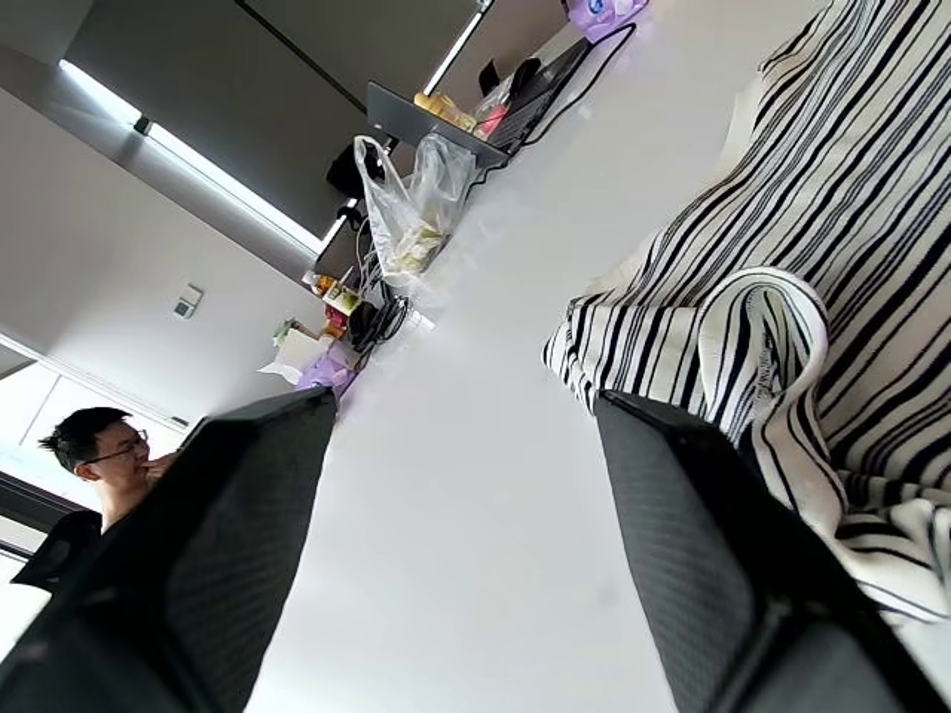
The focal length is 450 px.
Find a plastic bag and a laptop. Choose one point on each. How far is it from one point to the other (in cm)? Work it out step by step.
Plastic bag: pixel (413, 219), depth ≈ 76.8 cm
Laptop: pixel (394, 115), depth ≈ 78.2 cm
Difference in the image plane ≈ 18.8 cm
Depth difference = 78.2 - 76.8 = 1.4 cm
Straight-line distance = sqrt(difference in the image plane^2 + depth difference^2) = sqrt(18.8^2 + 1.4^2) = 18.9 cm
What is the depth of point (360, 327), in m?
0.85
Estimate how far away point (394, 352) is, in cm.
65.4
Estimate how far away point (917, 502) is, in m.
0.10
